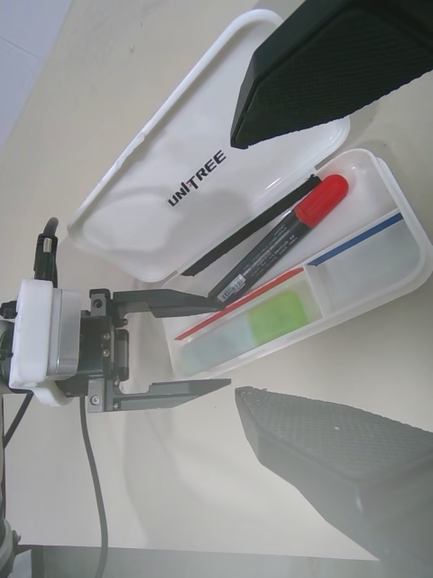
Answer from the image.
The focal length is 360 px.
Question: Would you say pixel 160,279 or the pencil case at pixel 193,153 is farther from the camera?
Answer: Pixel 160,279 is the farther one.

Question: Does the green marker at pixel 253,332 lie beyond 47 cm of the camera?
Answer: No

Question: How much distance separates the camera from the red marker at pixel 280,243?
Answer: The camera is 22.5 cm from the red marker at pixel 280,243.

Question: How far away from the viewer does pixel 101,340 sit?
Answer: Estimated at 20.8 cm.

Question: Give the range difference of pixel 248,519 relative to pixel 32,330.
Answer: It's 9.1 cm deeper.

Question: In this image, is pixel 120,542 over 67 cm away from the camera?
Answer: No

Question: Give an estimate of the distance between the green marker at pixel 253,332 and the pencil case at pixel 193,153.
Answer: Just about 11.9 cm.

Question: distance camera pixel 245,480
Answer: That's 23.7 cm.

